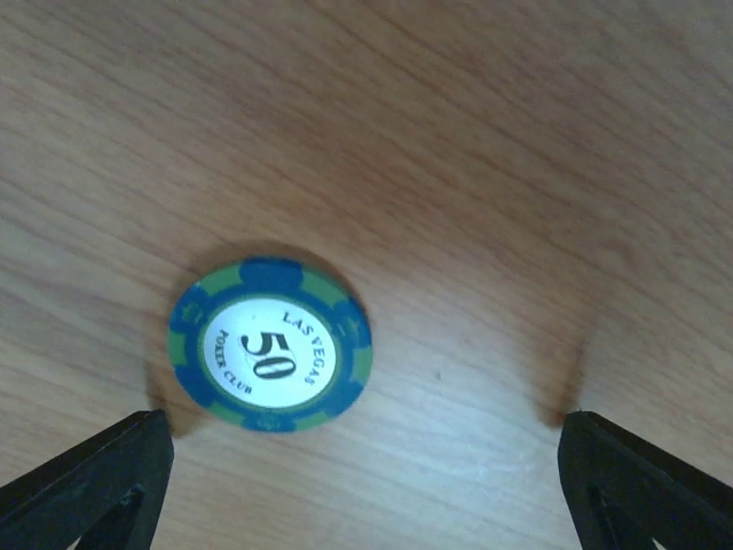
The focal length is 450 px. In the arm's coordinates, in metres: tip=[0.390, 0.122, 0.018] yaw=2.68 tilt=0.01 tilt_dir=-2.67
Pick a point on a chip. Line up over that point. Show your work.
Chip: pixel (270, 338)
Spot straight below the gripper: (365, 425)
Error right in the image ≈ -0.018 m
Error up in the image ≈ 0.025 m
Image right, in the arm's axes = (cos(yaw), sin(yaw)) = (cos(2.68), sin(2.68)) = (-0.895, 0.445)
Image up, in the arm's axes = (-sin(yaw), cos(yaw)) = (-0.445, -0.895)
Move = error right * image right + error up * image up = -0.018 * (-0.895, 0.445) + 0.025 * (-0.445, -0.895) = (0.005, -0.030) m
Target = tip + move = (0.390, 0.122) + (0.005, -0.030) = (0.395, 0.092) m
Distance to move = sqrt(0.005^2 + (-0.030)^2) = 0.030 m
Lined up before moving (within 0.02 m)? 0.030 >= 0.02, so no
